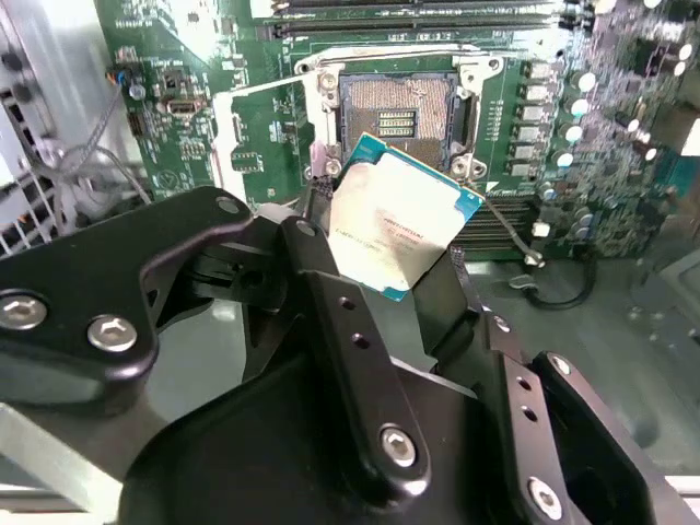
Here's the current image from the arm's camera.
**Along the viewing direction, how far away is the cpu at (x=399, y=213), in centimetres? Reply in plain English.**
Maybe 14.6 cm.

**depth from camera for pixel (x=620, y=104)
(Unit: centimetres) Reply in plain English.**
The camera is 22.3 cm from pixel (x=620, y=104).

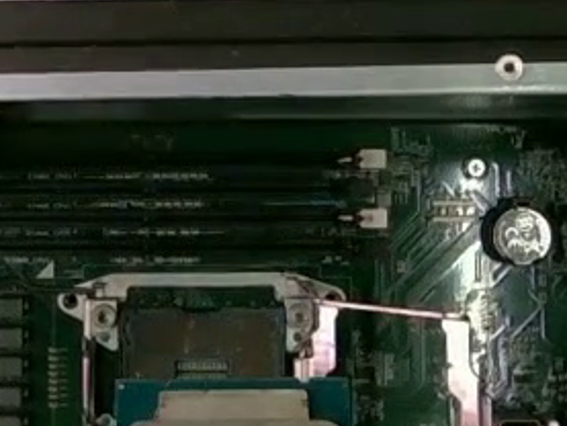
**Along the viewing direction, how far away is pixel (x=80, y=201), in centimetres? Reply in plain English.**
Maybe 28.9 cm.

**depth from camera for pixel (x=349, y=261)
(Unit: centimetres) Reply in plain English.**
The camera is 30.0 cm from pixel (x=349, y=261).

